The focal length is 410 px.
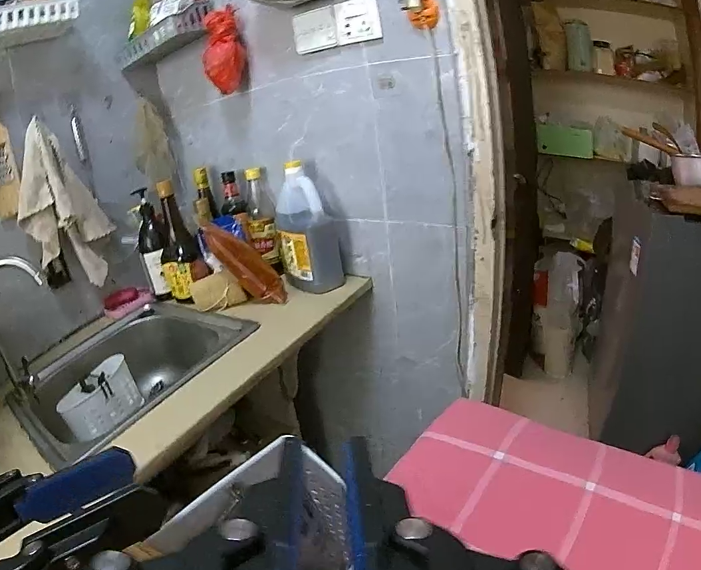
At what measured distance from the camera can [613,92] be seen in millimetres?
1383

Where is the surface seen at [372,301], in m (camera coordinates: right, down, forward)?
(0.046, 0.034, 0.841)

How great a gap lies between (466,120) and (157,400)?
2.078ft

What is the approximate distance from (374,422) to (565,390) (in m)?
0.962

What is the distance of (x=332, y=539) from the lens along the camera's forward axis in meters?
0.237

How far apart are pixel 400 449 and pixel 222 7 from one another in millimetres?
1125

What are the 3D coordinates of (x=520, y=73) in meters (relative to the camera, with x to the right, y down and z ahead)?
(0.594, -0.751, 1.206)

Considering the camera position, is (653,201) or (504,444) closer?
(504,444)

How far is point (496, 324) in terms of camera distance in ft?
2.484

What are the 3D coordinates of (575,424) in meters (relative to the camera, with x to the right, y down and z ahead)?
(0.855, 0.484, 1.305)

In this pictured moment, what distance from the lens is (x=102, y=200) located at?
80.9 centimetres

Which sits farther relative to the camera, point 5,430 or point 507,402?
point 507,402

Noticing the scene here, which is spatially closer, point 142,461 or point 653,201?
point 142,461

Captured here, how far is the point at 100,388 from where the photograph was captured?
2.044 feet

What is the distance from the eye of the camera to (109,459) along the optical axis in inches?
5.40

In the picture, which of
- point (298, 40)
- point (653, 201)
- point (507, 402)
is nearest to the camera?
point (298, 40)

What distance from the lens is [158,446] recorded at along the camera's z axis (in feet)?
1.420

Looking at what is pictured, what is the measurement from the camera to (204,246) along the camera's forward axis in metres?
0.803

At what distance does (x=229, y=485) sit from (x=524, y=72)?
150.2 centimetres

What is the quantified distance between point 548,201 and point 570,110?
0.450 meters

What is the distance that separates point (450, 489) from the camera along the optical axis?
0.346 m

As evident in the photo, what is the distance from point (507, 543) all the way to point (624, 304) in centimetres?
99.4

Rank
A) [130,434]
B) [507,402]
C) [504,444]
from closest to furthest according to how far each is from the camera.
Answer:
[504,444], [130,434], [507,402]
